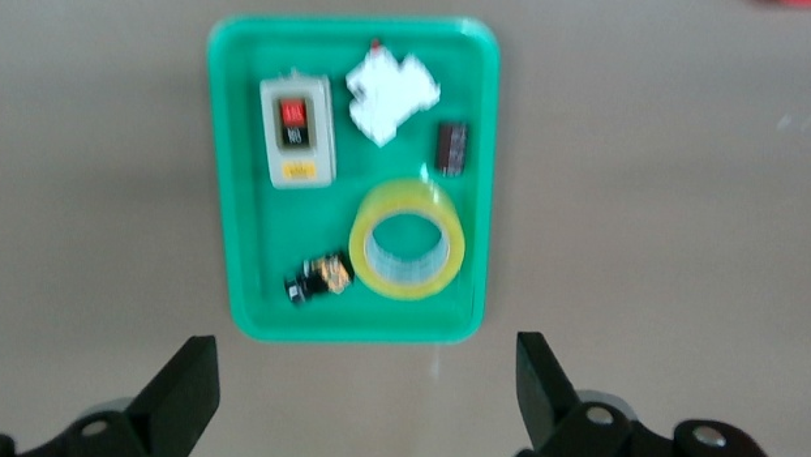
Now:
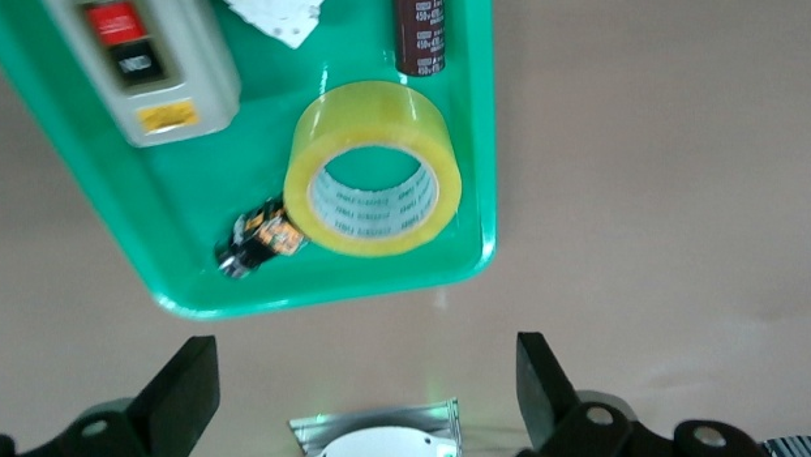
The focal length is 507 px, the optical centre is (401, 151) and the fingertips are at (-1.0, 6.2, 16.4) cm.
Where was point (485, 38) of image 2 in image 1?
[489, 160]
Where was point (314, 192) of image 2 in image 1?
[367, 240]
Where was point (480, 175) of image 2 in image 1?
[477, 251]
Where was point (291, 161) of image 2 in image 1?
[359, 215]
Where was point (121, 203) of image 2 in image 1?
[240, 230]
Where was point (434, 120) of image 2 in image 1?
[452, 208]
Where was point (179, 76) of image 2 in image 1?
[314, 148]
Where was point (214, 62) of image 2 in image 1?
[332, 145]
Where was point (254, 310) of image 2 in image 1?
[299, 338]
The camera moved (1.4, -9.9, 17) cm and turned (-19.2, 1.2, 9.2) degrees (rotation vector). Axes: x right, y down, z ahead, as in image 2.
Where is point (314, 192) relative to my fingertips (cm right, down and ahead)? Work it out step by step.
Same point in image 1: (367, 240)
Lens distortion: small
With the camera's turn undone = (367, 240) rotated by (19.2, -1.2, -9.2) degrees = (357, 74)
Disparity in y = 74 − 192 = -118 px
Pixels from centre = 74 − 151 = -77 px
Depth = (focal length × move down − pixels from centre × move ahead) / disparity = (507 × (-9.9) − (-77) × 17) / (-118) = (-5019.3 − (-1309)) / (-118) = -3710.3 / (-118) = 31.4 cm
Right of the camera = (x − centre x) × depth / focal length = (314 − 401) × 31.4 / 507 = -5.4 cm
Down from the camera = (y − centre y) × depth / focal length = (192 − 151) × 31.4 / 507 = 2.5 cm
From the fingertips = (right, down, depth) − fingertips = (-5.4, 2.5, 31.4) − (-1.0, 6.2, 16.4) = (-4.4, -3.7, 15.0) cm
Between the fingers? no
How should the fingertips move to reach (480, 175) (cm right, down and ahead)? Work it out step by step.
Same point in image 1: (477, 251)
Lens distortion: small
With the camera's turn undone = (477, 251) rotated by (19.2, -1.2, -9.2) degrees = (467, 68)
Disparity in y = 68 − 175 = -107 px
Pixels from centre = 68 − 151 = -83 px
Depth = (focal length × move down − pixels from centre × move ahead) / disparity = (507 × (-9.9) − (-83) × 17) / (-107) = (-5019.3 − (-1411)) / (-107) = -3608.3 / (-107) = 33.7 cm
Right of the camera = (x − centre x) × depth / focal length = (480 − 401) × 33.7 / 507 = 5.3 cm
Down from the camera = (y − centre y) × depth / focal length = (175 − 151) × 33.7 / 507 = 1.6 cm
From the fingertips = (right, down, depth) − fingertips = (5.3, 1.6, 33.7) − (-1.0, 6.2, 16.4) = (6.3, -4.6, 17.3) cm
Between the fingers? no
